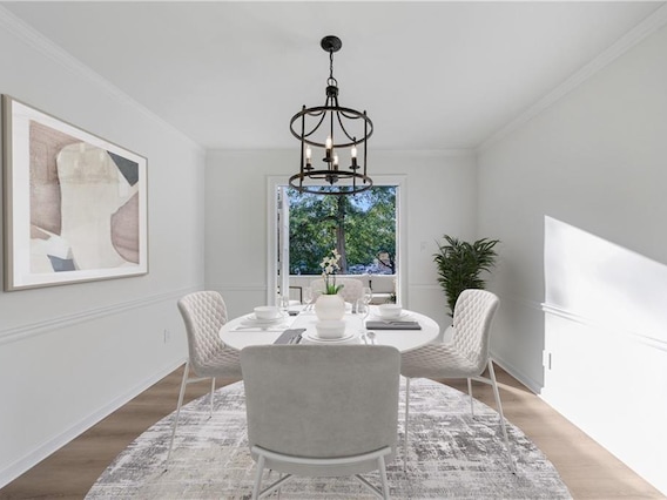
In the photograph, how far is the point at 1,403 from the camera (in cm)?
182

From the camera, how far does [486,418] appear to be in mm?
2416

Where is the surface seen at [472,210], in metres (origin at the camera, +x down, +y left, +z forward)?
(-0.46, -1.64, 4.13)

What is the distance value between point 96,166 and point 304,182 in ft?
8.15

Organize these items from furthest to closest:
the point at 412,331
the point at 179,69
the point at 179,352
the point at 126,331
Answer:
the point at 179,352
the point at 126,331
the point at 179,69
the point at 412,331

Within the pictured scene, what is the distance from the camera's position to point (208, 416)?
8.20 feet

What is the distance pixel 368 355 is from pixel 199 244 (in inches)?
135

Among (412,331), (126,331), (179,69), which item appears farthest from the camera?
(126,331)

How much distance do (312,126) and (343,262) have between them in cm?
531

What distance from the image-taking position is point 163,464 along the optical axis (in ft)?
6.41

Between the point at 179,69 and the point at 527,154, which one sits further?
the point at 527,154

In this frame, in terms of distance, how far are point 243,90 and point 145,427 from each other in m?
2.41

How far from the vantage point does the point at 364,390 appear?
3.76 feet

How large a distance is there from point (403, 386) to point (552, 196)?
6.26 ft

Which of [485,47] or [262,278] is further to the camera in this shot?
[262,278]

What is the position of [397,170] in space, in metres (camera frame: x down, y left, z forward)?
(-0.93, -0.76, 4.18)

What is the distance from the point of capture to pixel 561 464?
191 centimetres

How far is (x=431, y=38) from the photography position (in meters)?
1.93

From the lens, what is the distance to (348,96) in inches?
105

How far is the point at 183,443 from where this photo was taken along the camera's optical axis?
7.11 feet

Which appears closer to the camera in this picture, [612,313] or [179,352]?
[612,313]

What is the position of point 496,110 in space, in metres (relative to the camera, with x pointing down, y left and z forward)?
(-1.18, -1.38, 2.97)

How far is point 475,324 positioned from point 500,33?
5.40ft
